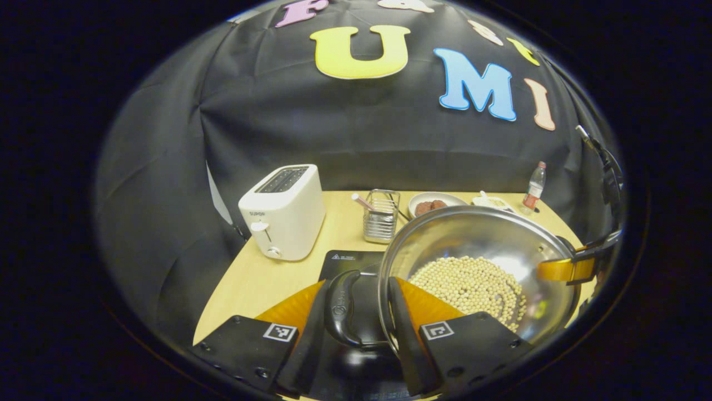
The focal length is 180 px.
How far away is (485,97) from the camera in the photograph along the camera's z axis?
1.420 feet

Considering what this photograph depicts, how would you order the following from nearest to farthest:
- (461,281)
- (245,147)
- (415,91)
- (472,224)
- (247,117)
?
(461,281) < (472,224) < (415,91) < (247,117) < (245,147)

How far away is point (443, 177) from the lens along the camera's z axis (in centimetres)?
64.1

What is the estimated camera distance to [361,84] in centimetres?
47.4

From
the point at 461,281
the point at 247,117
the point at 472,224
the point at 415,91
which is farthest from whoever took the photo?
the point at 247,117

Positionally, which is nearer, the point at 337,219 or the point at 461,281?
the point at 461,281

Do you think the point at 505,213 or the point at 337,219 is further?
the point at 337,219

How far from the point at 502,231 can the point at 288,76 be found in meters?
0.78

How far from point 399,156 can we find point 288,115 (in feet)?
1.45

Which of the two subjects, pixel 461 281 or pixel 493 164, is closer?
pixel 461 281

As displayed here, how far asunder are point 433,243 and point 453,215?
53mm

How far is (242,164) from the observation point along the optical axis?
64.8 cm

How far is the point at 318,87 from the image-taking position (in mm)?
480

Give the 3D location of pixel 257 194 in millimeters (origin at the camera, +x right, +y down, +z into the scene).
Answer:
(-216, -22, 345)

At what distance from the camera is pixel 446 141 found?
0.56 metres

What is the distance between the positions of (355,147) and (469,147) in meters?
0.45

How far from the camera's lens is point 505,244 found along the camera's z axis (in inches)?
8.21

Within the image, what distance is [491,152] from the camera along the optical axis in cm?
54.7

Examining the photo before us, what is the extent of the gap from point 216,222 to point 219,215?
0.216 feet

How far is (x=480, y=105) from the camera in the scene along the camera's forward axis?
1.511 feet

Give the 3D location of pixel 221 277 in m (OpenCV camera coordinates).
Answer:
(-0.623, 0.387, 0.570)

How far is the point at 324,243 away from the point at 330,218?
0.12m

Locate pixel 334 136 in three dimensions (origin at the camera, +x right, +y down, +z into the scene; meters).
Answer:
(-0.080, -0.270, 0.589)
